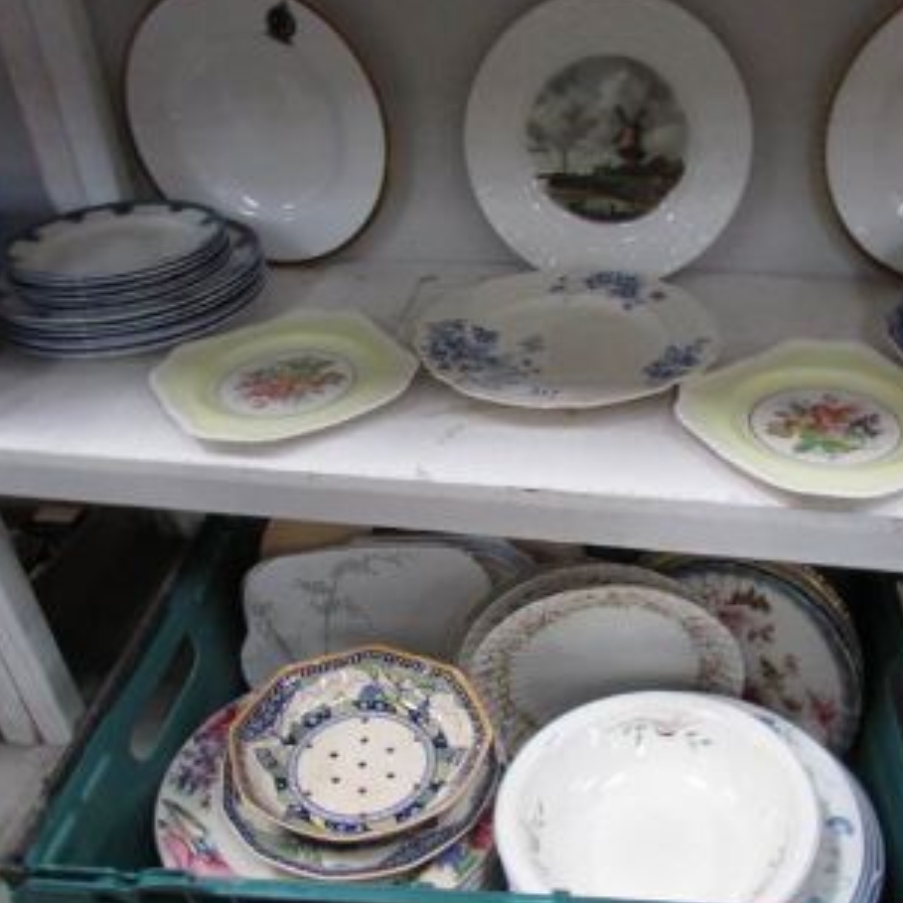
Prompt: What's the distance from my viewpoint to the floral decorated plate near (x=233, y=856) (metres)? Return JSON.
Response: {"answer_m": 1.052}

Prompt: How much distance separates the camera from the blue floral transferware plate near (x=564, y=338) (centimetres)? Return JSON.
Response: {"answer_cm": 111.8}

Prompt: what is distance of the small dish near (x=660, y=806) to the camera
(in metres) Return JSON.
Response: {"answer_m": 1.046}

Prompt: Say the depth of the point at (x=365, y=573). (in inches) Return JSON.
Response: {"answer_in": 46.8}

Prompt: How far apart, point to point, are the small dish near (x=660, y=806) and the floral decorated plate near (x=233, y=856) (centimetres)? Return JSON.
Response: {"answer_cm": 29.5}

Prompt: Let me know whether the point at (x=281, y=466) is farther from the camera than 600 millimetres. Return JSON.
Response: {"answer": true}

